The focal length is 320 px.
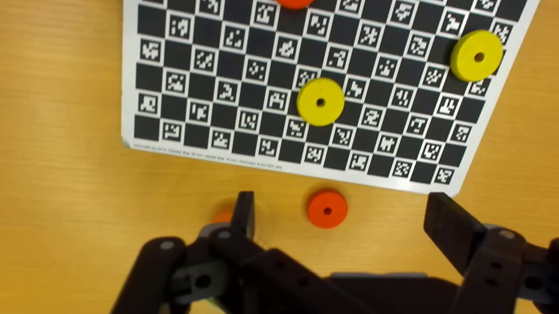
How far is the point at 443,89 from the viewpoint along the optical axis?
0.851ft

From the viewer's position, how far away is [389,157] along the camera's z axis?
0.278 metres

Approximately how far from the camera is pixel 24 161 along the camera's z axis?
27.0 centimetres

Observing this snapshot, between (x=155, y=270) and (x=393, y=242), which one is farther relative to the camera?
(x=393, y=242)

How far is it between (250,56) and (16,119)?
0.647 feet

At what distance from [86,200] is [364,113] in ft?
0.827

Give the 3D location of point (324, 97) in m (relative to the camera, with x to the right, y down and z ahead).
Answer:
(0.034, -0.047, 0.247)

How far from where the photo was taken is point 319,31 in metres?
0.240

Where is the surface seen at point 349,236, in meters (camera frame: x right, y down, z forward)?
(0.066, 0.075, 0.308)

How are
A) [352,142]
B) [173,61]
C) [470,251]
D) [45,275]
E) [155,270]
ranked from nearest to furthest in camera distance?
[155,270] < [470,251] < [173,61] < [352,142] < [45,275]

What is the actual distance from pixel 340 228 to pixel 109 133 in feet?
0.728

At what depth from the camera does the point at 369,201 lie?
0.981 ft

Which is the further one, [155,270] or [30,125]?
[30,125]

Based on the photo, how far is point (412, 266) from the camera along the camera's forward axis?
322 mm

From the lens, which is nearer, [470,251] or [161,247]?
[161,247]

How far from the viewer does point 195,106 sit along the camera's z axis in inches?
10.06

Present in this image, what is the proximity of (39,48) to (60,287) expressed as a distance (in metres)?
0.218

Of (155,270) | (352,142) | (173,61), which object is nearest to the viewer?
(155,270)

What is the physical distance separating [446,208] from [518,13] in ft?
0.648

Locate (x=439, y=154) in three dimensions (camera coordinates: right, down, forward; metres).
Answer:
(0.138, -0.004, 0.279)

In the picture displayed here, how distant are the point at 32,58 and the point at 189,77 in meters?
0.122

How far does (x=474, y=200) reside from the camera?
305 millimetres

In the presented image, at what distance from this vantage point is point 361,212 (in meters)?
0.302
